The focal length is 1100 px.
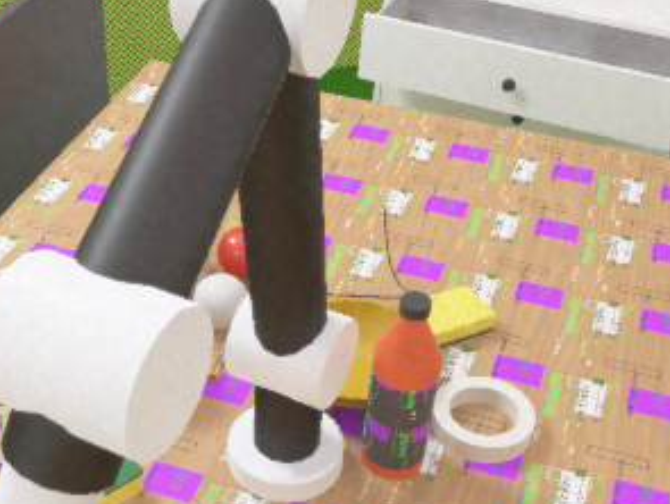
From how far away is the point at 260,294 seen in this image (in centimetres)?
96.3

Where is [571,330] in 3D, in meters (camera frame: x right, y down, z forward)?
(0.286, 0.096, 1.368)

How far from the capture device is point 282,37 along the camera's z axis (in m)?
0.73

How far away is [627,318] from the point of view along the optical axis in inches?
54.89

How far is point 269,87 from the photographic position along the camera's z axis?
0.71 meters

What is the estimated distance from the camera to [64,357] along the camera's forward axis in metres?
0.55

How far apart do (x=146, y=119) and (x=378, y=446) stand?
553 millimetres

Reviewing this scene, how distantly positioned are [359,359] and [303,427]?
0.730ft

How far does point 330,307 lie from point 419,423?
0.793 feet

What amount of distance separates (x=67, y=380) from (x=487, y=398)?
0.77 m

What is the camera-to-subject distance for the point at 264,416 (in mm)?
1081

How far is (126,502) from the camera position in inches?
42.99

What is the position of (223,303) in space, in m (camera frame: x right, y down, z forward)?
(-0.129, 0.059, 1.280)

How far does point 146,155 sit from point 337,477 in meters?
0.58

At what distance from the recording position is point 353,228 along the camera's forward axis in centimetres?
151.4

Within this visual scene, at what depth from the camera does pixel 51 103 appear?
1.75 m

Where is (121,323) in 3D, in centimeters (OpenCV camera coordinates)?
(-10.9, 3.6, 55.6)
